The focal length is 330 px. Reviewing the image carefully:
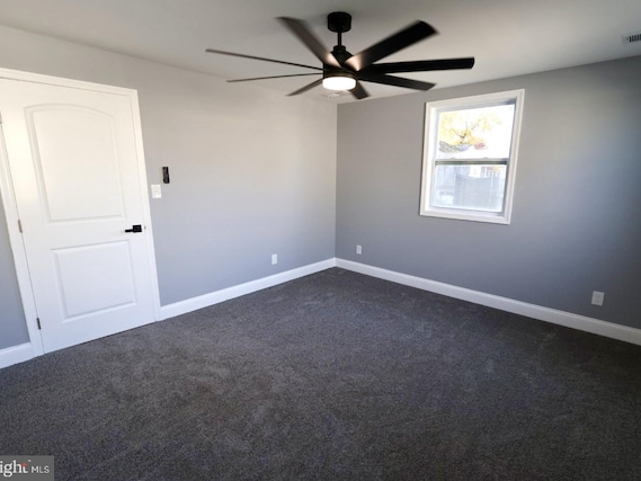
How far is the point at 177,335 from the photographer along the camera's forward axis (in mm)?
3103

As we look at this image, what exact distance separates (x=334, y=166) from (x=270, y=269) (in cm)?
181

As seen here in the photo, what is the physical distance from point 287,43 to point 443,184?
2.41 meters

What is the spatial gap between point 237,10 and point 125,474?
2.62m

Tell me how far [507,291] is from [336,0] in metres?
3.21

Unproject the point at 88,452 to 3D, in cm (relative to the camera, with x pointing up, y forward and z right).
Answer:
(-114, 182, -124)

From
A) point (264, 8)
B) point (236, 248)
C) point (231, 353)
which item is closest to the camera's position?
point (264, 8)

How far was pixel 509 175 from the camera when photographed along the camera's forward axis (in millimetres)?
3277

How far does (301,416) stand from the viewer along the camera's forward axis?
204cm

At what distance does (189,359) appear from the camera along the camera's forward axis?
2691 millimetres

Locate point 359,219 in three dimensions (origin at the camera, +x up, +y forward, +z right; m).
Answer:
(0.31, 4.77, 0.59)

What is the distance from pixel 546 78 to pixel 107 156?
401 centimetres

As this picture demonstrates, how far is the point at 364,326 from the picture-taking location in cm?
323

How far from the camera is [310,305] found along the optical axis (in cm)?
372

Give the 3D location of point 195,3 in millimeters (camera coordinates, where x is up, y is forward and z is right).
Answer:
(1375, 1937, -721)

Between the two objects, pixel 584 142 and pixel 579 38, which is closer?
pixel 579 38

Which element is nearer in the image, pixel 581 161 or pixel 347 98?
pixel 581 161

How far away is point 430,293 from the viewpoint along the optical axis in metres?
4.06

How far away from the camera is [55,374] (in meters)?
2.51

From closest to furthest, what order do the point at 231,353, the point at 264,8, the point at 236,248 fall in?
1. the point at 264,8
2. the point at 231,353
3. the point at 236,248

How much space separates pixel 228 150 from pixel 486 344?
3.25 meters

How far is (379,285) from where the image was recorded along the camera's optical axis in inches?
172

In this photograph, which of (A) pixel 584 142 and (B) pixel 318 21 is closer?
(B) pixel 318 21
